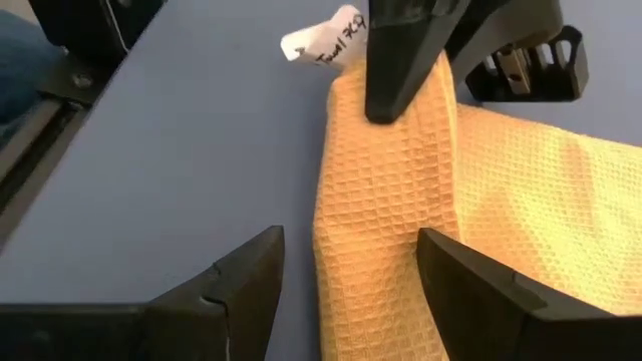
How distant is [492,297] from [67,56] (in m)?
0.17

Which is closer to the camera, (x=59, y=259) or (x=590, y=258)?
(x=59, y=259)

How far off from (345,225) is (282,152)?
44 mm

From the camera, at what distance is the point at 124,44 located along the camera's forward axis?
0.13 metres

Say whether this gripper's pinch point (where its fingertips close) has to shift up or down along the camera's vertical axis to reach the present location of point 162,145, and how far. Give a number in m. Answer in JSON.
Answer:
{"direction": "up", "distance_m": 0.032}

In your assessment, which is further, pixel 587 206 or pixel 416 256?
pixel 587 206

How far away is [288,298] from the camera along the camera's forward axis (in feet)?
0.36

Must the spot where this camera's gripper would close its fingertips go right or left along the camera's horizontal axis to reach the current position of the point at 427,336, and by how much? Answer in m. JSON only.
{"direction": "right", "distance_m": 0.025}

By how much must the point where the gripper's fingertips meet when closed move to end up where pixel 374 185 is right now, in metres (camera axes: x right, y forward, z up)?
(0.008, 0.005, 0.017)

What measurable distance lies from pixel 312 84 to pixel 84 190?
0.349 ft

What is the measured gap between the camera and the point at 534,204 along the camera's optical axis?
15.6cm

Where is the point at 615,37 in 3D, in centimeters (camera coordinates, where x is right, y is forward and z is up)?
(28.7, 31.5, 14.1)

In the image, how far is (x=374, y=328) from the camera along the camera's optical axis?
0.11 meters

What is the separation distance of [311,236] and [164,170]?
0.195 ft

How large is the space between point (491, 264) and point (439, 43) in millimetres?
73

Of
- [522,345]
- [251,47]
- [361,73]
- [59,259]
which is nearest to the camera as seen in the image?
[522,345]

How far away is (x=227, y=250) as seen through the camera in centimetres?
11.2

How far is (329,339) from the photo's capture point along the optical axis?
0.10 m

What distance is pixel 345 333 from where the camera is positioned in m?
0.10

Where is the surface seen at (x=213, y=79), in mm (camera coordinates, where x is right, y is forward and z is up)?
(-49, 146, 46)

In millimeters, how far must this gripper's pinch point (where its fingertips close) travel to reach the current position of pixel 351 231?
5

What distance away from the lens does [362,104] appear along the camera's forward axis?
120 millimetres

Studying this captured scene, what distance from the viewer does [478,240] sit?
14.1cm

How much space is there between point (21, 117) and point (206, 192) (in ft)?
0.24

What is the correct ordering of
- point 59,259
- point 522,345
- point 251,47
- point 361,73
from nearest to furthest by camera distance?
point 522,345, point 59,259, point 361,73, point 251,47

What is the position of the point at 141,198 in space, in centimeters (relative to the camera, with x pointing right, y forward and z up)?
(-6.2, 11.1, -0.6)

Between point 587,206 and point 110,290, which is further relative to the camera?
point 587,206
